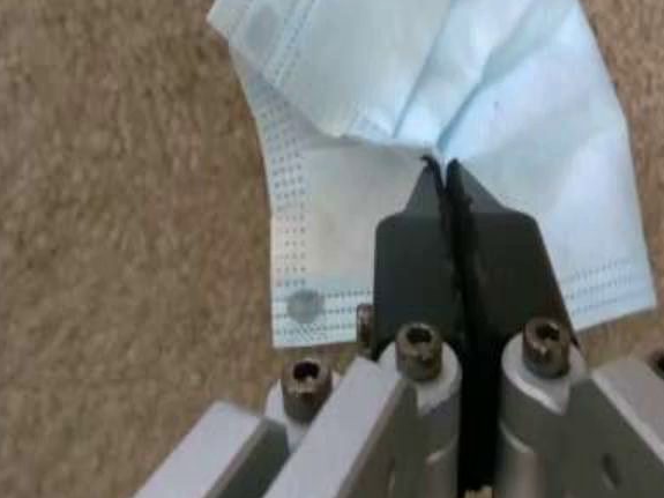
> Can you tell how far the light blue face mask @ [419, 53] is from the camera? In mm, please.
148mm
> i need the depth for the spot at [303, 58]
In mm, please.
148mm
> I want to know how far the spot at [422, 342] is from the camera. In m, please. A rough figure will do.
0.09m
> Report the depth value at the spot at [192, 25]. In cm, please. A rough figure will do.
16cm
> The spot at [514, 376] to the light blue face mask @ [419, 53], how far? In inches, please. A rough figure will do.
3in
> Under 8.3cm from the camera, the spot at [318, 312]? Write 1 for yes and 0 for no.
0
